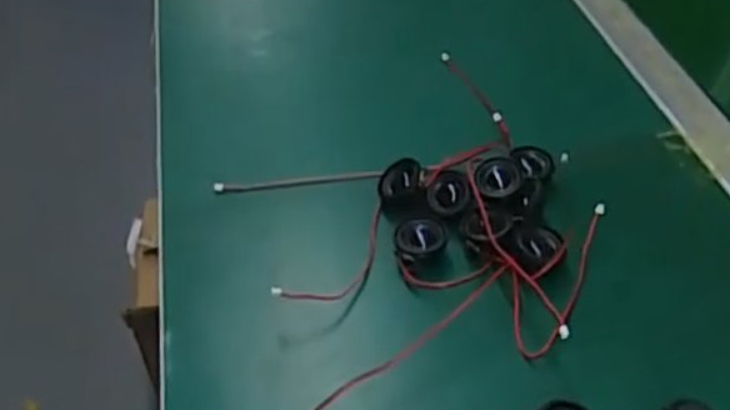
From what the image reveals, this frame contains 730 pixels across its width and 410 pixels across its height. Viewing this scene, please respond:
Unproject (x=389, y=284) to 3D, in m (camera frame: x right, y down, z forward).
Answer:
(0.014, 0.045, 0.458)

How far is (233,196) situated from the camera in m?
0.519

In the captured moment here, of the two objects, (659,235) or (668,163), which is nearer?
(659,235)

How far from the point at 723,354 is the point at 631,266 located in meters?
0.067

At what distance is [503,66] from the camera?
775 millimetres

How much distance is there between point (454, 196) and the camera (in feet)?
1.591

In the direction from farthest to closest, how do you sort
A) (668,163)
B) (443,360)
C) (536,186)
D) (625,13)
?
(625,13), (668,163), (536,186), (443,360)

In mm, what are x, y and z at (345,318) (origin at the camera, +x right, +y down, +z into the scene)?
(-10, 63, 453)

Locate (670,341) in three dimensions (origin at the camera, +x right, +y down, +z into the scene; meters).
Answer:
(0.160, 0.072, 0.413)

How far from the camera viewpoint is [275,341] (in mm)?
449

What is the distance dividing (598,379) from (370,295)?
0.432ft

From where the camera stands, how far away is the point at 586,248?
0.454 m

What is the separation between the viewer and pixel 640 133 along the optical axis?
55.7 centimetres

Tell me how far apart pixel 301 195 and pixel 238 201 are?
3.9 centimetres

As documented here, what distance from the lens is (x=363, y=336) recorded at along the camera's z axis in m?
0.440

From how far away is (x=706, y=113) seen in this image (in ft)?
1.804

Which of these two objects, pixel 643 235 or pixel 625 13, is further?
pixel 625 13

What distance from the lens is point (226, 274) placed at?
47.8 cm

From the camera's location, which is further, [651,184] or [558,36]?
[558,36]

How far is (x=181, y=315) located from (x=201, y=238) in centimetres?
5.9

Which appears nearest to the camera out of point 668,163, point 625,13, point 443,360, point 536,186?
point 443,360

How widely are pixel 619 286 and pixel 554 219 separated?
5.5 centimetres

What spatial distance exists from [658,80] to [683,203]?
155 mm
